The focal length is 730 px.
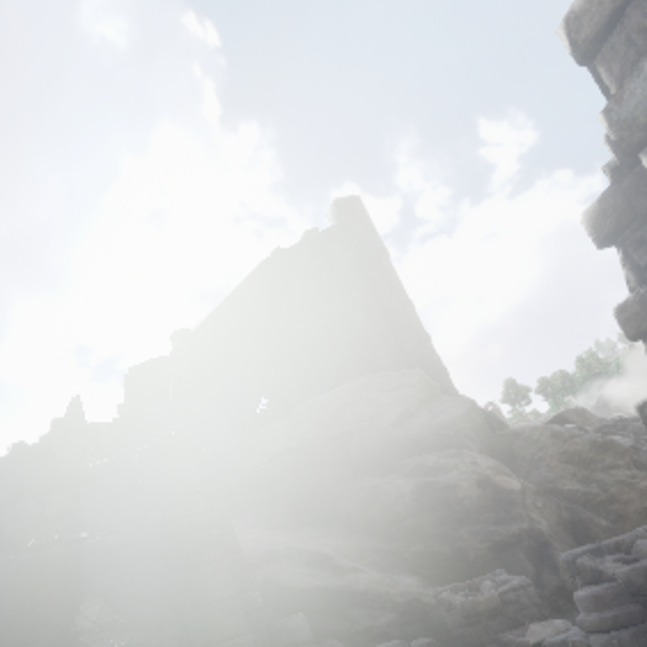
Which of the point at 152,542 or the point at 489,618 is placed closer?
the point at 152,542

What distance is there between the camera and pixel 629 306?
28.1 feet

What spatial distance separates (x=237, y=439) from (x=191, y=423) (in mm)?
2442

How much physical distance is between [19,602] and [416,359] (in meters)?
22.3

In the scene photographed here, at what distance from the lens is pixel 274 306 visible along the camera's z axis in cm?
3132

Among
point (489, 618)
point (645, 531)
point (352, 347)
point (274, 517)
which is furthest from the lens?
point (352, 347)

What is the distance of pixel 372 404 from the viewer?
2451cm

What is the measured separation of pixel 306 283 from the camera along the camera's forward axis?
32322 mm

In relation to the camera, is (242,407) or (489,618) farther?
(242,407)

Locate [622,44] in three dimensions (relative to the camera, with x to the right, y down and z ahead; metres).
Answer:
(2.28, -2.24, 6.47)

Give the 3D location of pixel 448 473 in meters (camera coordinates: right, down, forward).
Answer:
(2.89, 3.81, 19.91)

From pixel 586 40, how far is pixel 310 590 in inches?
509

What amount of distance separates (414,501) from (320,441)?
10.3ft

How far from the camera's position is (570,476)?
866 inches

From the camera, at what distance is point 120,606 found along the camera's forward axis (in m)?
12.6

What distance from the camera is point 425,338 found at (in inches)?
1275

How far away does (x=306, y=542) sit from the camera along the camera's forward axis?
18080 millimetres

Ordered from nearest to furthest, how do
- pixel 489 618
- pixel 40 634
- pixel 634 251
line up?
pixel 634 251, pixel 40 634, pixel 489 618

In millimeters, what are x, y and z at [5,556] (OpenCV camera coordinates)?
(-4128, 3025, 8909)

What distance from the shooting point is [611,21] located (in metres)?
6.45

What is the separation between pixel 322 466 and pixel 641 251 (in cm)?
1394

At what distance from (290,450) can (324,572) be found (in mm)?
5124

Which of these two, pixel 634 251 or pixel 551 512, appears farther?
pixel 551 512
